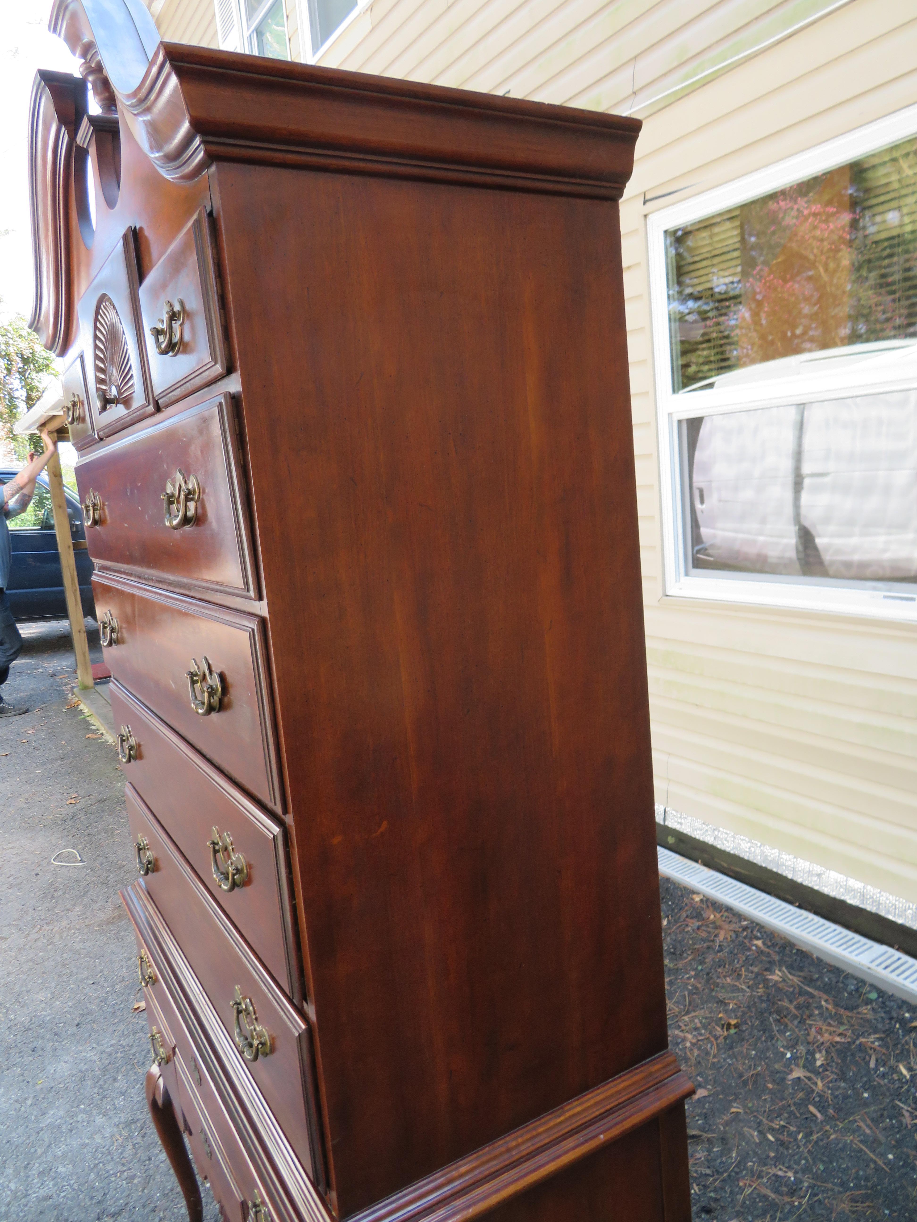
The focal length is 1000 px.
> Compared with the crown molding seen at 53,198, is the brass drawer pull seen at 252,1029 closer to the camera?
yes
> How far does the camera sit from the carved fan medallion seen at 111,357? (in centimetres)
Estimated at 144.2 cm.
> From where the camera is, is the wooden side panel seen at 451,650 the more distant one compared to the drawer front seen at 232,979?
no
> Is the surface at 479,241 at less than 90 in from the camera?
yes
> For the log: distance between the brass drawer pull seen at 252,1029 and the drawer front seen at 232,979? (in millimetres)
About 113 mm apart.
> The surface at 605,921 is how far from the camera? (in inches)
50.0 in, roughly.
